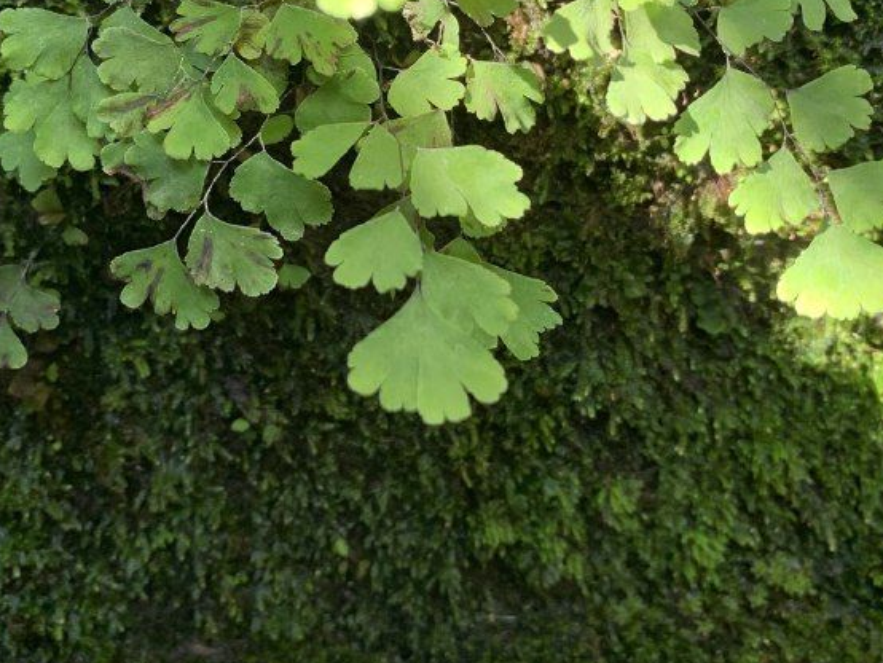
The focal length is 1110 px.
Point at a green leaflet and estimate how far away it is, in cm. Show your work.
Position in the image: (424, 365)
Endpoints: (351, 349), (504, 386)
Span in pixels = √((504 − 351)² + (386 − 349)²) = 157 px
Real span ≈ 2.3 cm
Distance = focal length × real span / span in pixels = 1110 × 2.3 / 157 = 16.3 cm
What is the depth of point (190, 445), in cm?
21.8
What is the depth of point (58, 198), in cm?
20.5
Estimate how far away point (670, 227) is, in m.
0.214
